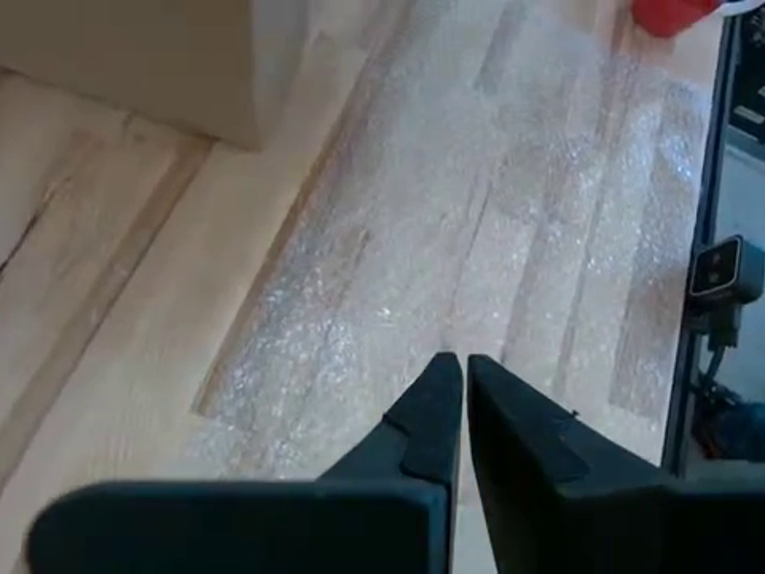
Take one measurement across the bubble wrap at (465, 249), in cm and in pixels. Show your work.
Actual span ≈ 31.6 cm
Edge pixels: (298, 226), (684, 281)
Apparent span = √((684 - 298)² + (281 - 226)²) = 390 px
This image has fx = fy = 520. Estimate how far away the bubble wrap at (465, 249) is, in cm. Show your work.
Depth = focal length × actual span / apparent span = 520 × 31.6 / 390 = 42.1 cm
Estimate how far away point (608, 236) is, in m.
0.426
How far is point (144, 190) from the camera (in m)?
0.349
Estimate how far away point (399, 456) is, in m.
0.063
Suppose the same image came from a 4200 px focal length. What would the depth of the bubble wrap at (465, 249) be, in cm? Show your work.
Depth = focal length × actual span / apparent span = 4200 × 31.6 / 390 = 340.3 cm
